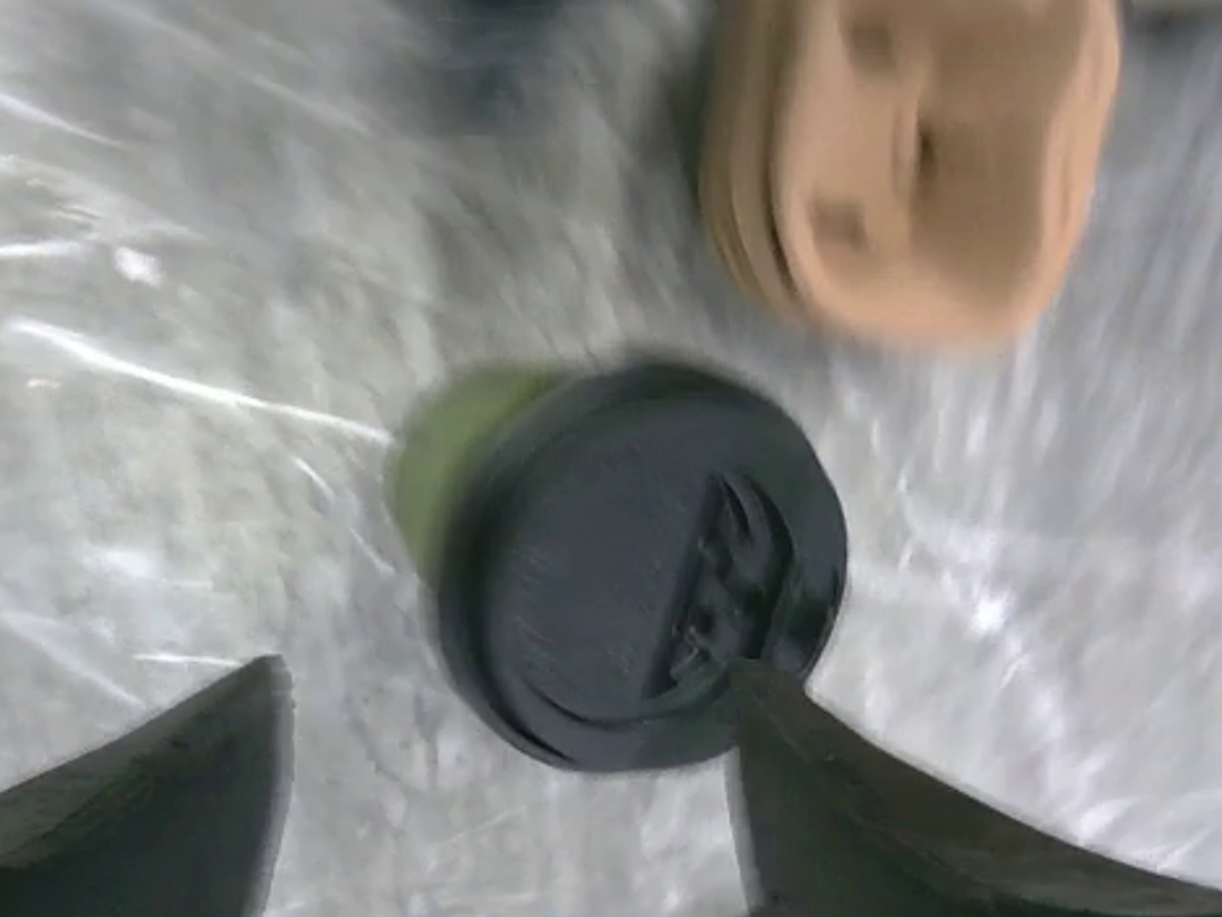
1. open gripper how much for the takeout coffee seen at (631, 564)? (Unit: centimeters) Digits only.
8.9
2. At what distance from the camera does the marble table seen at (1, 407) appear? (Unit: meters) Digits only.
0.256
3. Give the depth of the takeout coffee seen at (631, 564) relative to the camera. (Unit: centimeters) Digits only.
20.0
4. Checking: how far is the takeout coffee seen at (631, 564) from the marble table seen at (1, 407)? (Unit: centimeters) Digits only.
16.8
